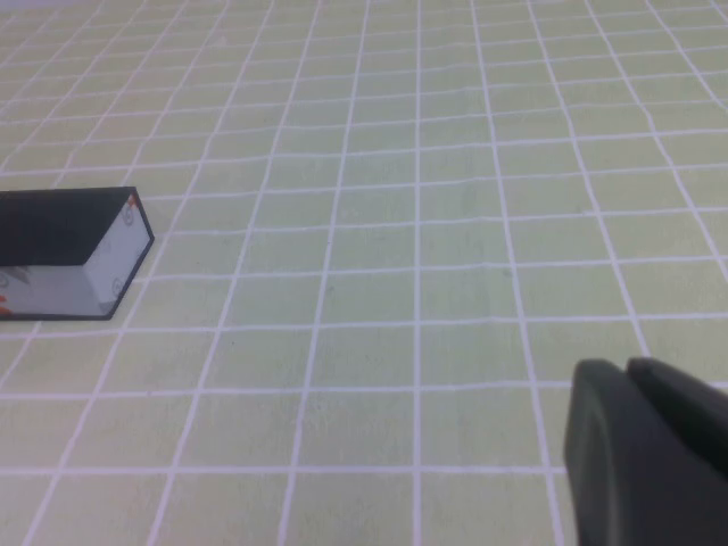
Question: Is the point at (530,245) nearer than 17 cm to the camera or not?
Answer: no

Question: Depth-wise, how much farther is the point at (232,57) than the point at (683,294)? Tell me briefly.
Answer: I'd say 25.9 cm.

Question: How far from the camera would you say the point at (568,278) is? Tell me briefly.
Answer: I'd say 33.3 cm.

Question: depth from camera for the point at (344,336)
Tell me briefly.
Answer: It's about 31.9 cm away.

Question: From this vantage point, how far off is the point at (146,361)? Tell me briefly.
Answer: It's roughly 32.0 cm from the lens.

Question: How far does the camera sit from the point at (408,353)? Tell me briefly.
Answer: Looks like 30.7 cm.

